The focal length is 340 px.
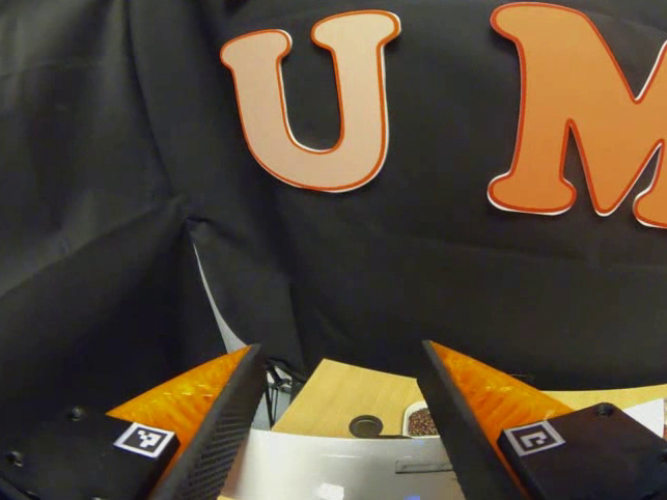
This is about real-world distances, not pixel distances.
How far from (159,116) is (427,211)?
1.959ft

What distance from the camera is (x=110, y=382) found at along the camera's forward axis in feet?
1.774

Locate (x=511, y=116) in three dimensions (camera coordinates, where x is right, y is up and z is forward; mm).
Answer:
(214, 175, 323)

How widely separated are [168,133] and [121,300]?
414 millimetres

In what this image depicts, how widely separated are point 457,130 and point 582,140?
162mm

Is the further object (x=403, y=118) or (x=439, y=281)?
(x=439, y=281)

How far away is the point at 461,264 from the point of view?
46.9 centimetres

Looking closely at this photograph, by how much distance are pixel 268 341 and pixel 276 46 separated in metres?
0.832

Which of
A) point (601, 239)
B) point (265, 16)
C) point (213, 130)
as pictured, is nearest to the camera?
point (601, 239)

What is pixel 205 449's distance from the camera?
74mm

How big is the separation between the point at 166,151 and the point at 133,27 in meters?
0.364

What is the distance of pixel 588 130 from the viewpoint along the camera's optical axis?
27.8cm

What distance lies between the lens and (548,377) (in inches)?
18.79

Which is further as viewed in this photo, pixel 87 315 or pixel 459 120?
pixel 87 315

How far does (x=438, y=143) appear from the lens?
39.2cm

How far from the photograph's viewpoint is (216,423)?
0.087 metres

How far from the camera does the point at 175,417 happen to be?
86 millimetres

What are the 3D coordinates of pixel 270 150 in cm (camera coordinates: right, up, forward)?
(-11.1, 19.4, 54.5)

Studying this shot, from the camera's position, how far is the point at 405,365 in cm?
65.7

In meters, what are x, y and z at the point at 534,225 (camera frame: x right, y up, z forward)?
(0.265, 0.031, 0.380)

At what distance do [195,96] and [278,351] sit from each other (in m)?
0.788

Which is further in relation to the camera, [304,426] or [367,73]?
[304,426]

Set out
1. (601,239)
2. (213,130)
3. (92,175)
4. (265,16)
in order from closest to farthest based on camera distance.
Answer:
(601,239) → (265,16) → (92,175) → (213,130)
